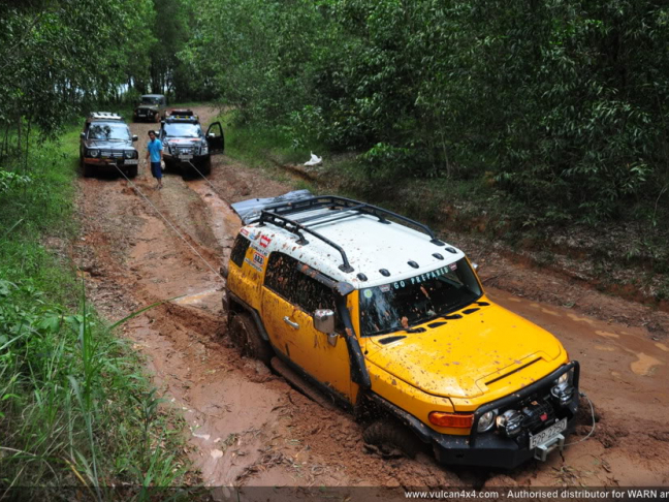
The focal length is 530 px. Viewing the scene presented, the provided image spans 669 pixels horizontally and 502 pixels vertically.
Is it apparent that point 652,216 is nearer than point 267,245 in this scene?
No

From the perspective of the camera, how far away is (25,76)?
1053 cm

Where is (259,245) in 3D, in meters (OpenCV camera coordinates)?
(-0.86, -0.07, 6.13)

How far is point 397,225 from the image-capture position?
6.25m

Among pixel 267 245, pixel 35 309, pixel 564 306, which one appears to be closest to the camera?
pixel 35 309

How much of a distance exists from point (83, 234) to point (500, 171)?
336 inches

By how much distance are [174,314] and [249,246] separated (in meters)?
2.31

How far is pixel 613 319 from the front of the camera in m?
7.49

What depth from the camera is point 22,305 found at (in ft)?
16.3

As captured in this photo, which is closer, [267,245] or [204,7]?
[267,245]

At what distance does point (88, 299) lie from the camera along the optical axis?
25.8ft

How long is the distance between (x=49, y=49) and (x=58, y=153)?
7040 mm

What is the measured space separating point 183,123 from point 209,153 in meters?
2.17

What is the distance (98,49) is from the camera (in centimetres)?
1283

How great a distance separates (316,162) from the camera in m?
16.5

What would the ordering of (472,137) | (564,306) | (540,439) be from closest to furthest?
(540,439), (564,306), (472,137)

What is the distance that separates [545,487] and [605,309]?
14.1ft

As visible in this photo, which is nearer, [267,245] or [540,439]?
[540,439]

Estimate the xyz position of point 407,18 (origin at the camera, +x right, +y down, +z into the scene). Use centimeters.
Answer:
(149, -477, 1091)

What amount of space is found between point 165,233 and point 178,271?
2387mm

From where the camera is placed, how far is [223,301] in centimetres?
694

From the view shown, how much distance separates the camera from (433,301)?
5.19 meters

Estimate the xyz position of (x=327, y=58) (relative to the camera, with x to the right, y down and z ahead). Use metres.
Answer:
(-0.21, -6.06, 16.77)
